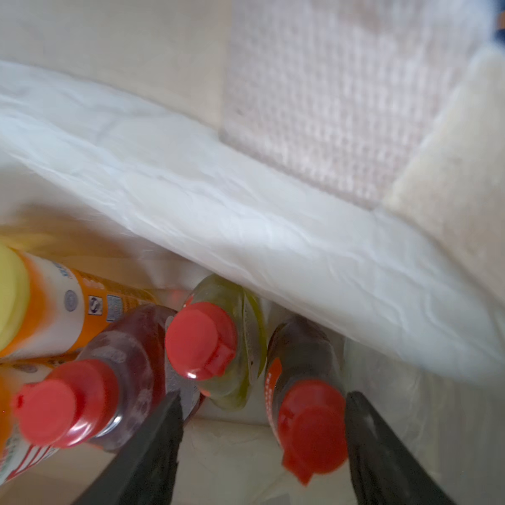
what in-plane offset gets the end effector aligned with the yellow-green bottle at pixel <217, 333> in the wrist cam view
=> left by 0.018 m, then up by 0.015 m
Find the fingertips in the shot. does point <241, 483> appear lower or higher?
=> lower
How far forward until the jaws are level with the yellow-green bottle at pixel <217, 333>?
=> 0.017 m
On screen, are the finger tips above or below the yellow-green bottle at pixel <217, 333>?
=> below
